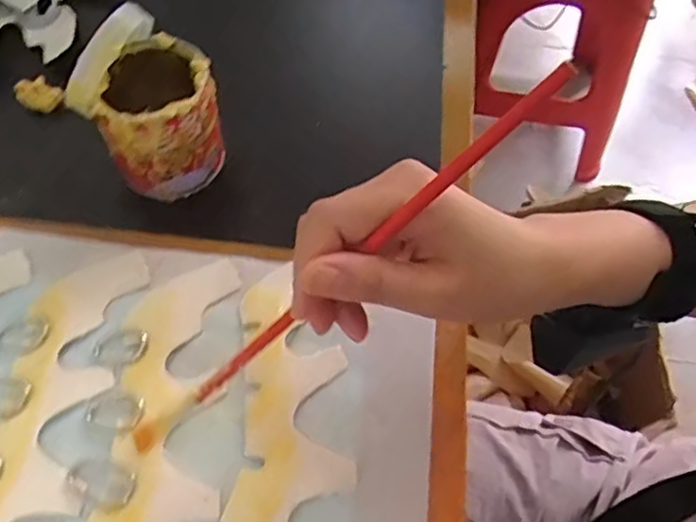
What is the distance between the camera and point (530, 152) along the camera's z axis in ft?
4.741

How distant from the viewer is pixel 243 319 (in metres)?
0.354

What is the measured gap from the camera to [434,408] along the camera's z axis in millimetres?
326

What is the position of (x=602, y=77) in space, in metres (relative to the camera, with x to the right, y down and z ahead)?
(0.482, -0.347, 1.225)

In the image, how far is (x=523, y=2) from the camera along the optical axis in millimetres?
1113

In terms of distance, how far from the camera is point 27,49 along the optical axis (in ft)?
1.537

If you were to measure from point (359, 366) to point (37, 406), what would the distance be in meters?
0.164

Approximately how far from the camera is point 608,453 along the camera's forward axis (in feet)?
1.587

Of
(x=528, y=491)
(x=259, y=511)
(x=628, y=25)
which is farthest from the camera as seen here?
(x=628, y=25)

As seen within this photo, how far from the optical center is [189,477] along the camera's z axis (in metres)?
0.312

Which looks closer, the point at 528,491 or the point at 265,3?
the point at 528,491

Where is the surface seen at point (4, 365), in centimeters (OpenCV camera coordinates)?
(-18.0, 5.5, 34.1)

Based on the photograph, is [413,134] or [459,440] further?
[413,134]

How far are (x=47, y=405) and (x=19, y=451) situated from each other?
0.081ft

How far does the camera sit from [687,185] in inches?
57.55

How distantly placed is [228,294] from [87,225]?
0.339ft

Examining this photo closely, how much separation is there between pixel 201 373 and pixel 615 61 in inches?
44.03

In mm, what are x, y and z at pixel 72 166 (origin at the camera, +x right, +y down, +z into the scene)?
(-176, -60, 412)

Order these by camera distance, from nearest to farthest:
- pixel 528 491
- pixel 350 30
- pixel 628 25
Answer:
pixel 528 491 → pixel 350 30 → pixel 628 25

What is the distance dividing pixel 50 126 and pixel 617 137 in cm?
124.5

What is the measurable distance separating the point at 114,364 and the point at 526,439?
0.300m

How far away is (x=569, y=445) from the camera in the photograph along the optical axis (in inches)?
19.11

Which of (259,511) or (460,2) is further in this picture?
(460,2)
